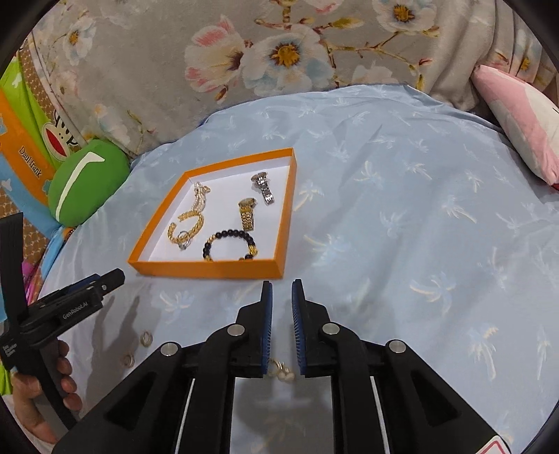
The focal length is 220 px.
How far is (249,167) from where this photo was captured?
1.127 feet

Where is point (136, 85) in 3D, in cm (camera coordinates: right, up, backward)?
(-40.3, 41.7, -38.9)

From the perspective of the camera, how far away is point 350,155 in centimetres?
30.6

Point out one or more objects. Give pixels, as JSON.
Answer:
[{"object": "green cushion", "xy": [87, 181]}]

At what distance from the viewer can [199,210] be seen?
1.012 ft

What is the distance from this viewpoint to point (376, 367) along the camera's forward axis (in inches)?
2.47

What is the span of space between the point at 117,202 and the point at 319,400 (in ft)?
2.04

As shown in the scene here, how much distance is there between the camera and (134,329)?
0.20 meters

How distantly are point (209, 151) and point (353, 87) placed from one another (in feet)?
1.29

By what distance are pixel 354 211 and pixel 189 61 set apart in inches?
20.69

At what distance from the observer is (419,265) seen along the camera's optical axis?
16.9cm

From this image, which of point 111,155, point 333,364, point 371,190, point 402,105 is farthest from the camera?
point 111,155

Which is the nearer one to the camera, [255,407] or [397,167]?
[255,407]

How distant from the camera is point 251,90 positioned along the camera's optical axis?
466 millimetres

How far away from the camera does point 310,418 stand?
0.11 meters

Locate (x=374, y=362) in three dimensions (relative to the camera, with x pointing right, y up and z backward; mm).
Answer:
(34, -46, -64)

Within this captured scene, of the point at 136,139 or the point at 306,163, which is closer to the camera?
the point at 306,163

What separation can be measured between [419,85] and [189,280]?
0.64 m
